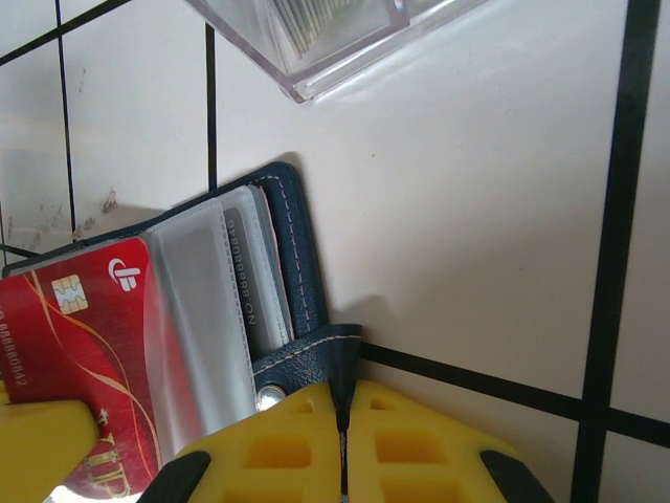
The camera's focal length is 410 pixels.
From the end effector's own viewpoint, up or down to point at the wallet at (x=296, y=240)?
up
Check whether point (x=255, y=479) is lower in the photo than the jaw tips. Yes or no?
yes
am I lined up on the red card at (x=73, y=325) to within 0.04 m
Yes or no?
no
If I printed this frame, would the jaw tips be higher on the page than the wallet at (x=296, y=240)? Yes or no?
no
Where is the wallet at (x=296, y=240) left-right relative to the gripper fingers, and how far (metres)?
0.011 m left
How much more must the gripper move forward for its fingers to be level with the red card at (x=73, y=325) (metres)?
approx. 0.036 m
